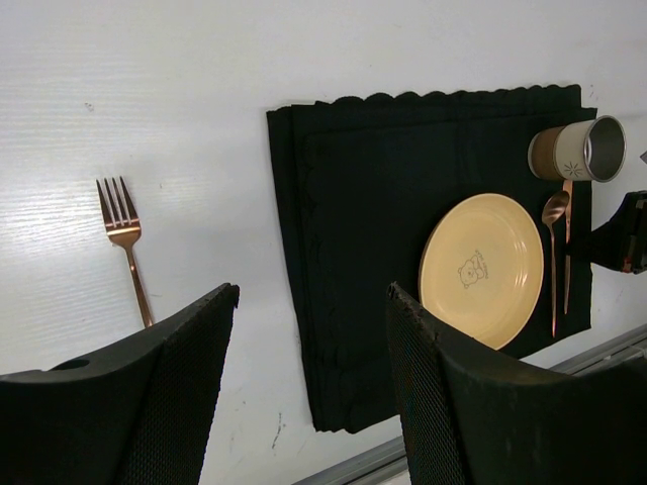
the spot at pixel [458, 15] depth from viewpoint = 0.460m.
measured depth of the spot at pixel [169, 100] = 0.346m.
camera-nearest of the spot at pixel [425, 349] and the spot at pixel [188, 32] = The spot at pixel [425, 349].
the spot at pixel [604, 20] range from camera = 0.563m.
